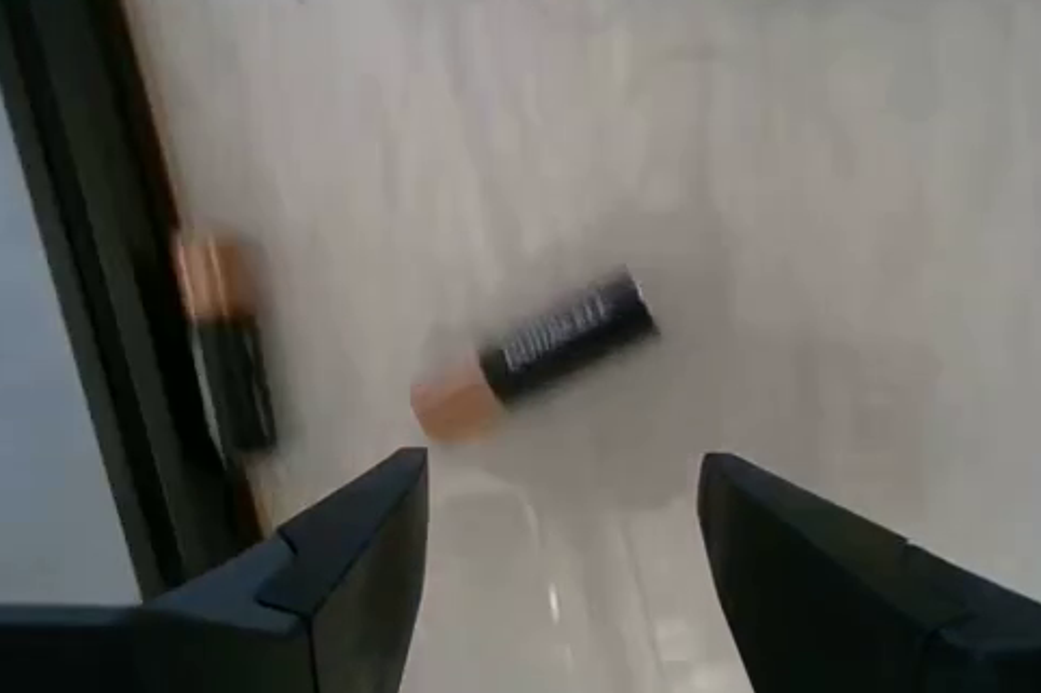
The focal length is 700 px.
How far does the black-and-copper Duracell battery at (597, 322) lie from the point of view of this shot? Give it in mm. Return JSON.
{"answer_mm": 131}

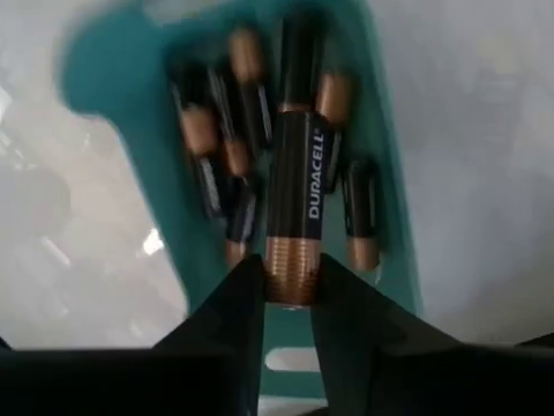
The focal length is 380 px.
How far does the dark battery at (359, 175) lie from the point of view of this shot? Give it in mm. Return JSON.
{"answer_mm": 156}

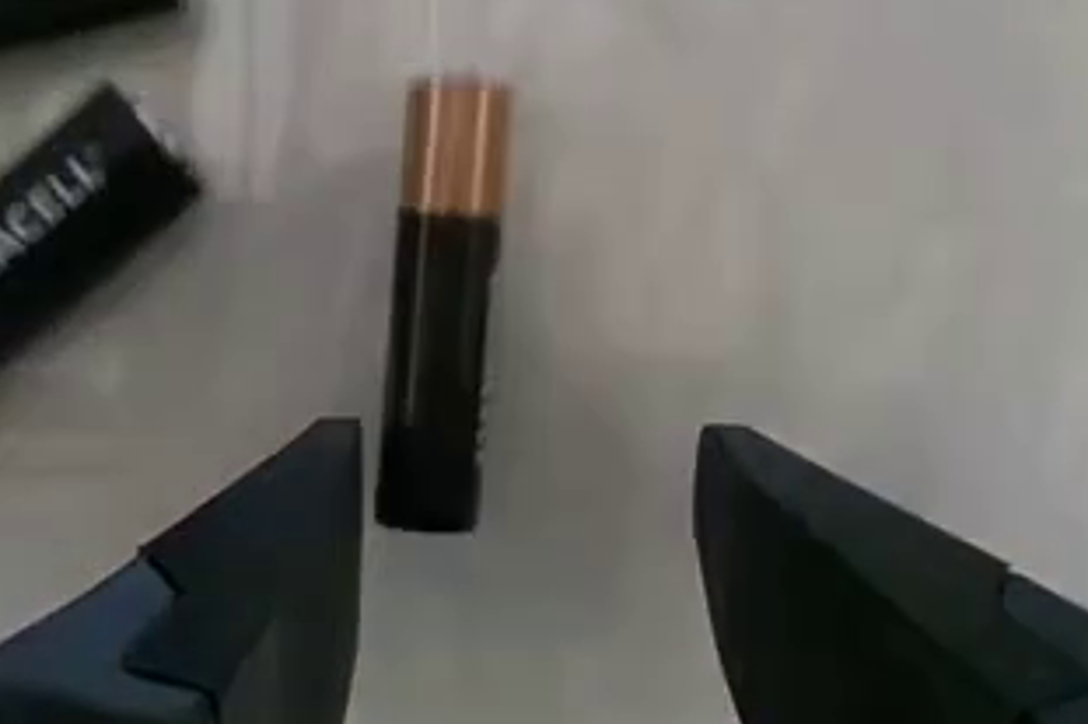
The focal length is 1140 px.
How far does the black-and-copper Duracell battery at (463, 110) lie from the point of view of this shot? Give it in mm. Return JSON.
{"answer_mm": 109}

